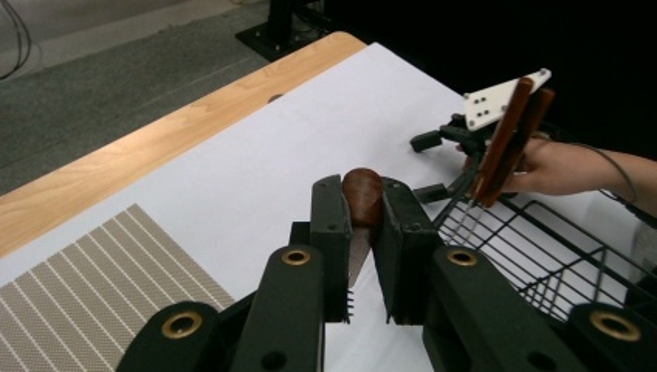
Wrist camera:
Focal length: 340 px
Query: Which would the camera see as farther away: the point at column 115, row 284 or the point at column 388, row 73?
Result: point at column 388, row 73
Query: Please tell me whether the point at column 37, row 148 or the point at column 543, row 141 is farther from the camera.
Result: point at column 37, row 148
Query: what depth is the point at column 44, row 86 at
Answer in mm. Leave out the unit.
Result: 1300
Query: Which is farther away in this picture, the point at column 395, row 59 or the point at column 273, row 121?
Result: point at column 395, row 59
